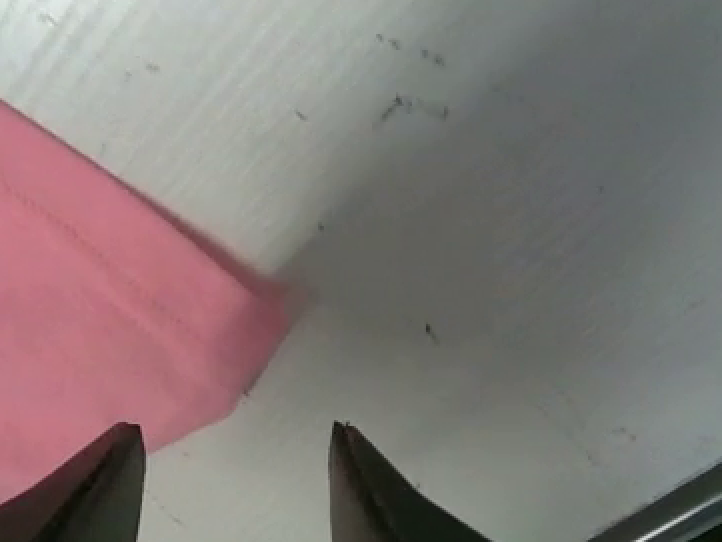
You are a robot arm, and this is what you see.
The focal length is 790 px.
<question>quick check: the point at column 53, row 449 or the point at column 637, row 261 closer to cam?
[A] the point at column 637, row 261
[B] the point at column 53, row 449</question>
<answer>A</answer>
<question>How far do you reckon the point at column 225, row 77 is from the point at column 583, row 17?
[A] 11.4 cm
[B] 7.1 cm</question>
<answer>B</answer>
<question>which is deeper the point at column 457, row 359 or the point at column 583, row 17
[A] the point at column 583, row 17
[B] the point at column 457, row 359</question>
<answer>B</answer>
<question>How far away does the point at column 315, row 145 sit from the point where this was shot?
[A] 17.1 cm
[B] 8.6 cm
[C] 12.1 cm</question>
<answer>A</answer>
